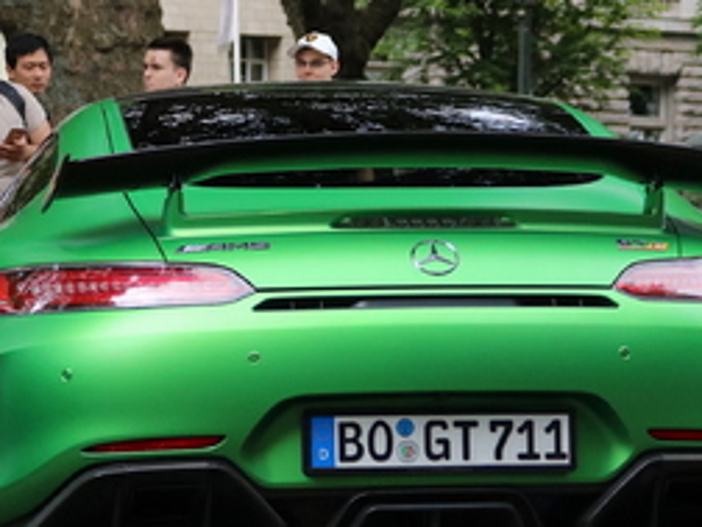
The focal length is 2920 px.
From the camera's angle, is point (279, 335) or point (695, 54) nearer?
point (279, 335)

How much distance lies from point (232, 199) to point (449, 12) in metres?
40.0

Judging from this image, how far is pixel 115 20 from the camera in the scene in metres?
13.3

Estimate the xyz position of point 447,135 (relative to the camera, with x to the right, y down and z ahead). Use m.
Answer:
(0.21, -0.28, 6.35)

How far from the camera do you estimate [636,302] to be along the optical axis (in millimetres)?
6287

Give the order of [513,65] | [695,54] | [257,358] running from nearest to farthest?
[257,358] → [513,65] → [695,54]

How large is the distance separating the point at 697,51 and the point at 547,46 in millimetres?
5745

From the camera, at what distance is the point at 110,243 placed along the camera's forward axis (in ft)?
20.6

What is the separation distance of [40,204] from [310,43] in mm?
6225

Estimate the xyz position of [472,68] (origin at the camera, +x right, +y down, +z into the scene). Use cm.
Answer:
(192, -310, 4633)

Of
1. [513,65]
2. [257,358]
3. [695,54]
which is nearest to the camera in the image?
[257,358]

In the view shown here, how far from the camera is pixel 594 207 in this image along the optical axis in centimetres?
649

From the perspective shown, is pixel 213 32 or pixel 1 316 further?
pixel 213 32

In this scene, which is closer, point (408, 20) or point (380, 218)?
point (380, 218)

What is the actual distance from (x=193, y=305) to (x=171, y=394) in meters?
0.20

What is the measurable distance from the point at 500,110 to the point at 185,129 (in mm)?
851

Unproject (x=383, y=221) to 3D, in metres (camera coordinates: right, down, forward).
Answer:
(0.07, -0.09, 6.28)

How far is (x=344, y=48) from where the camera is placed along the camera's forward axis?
2742 cm

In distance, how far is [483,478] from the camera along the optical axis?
6.22 metres

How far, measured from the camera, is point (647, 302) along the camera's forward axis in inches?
248

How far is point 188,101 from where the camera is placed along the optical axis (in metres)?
7.32

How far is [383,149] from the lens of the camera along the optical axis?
639 centimetres

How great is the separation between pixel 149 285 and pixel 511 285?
77 cm
